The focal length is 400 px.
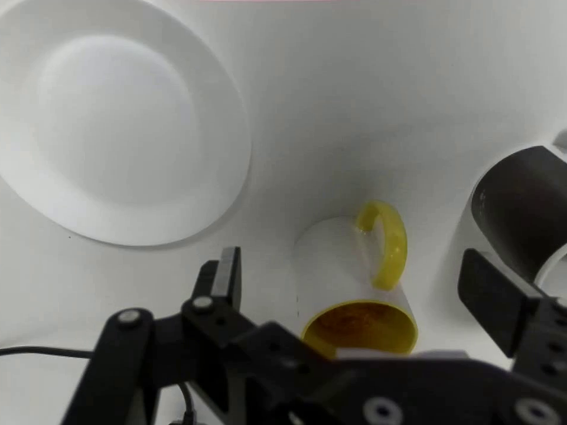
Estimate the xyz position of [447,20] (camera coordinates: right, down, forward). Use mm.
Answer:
(106, -124, 264)

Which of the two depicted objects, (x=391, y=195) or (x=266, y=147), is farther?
(x=391, y=195)

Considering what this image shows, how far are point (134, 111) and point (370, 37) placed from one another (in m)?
0.171

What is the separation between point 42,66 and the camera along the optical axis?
268mm

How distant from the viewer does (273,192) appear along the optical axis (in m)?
0.332

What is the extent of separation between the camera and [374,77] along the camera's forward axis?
283 mm

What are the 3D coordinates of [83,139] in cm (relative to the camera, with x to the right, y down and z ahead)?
(-15.0, -5.5, 29.8)

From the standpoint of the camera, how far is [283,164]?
318 millimetres

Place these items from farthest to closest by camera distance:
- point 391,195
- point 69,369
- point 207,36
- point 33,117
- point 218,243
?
point 69,369
point 218,243
point 391,195
point 33,117
point 207,36

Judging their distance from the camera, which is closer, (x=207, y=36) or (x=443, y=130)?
(x=207, y=36)

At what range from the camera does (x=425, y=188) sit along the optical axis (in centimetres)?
33.4

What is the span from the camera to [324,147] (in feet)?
1.019

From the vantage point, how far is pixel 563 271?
1.006 ft

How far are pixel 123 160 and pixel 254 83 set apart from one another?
0.119 m

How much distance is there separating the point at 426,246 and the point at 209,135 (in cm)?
21.5

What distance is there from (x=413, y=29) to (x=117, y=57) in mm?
196

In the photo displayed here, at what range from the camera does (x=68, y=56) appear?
26.6 cm
